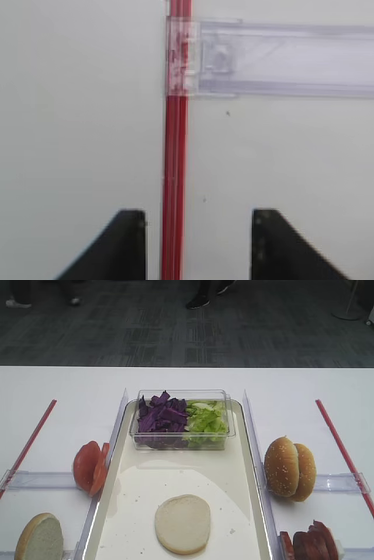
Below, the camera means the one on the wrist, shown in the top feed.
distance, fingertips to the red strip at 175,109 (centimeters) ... 14.5
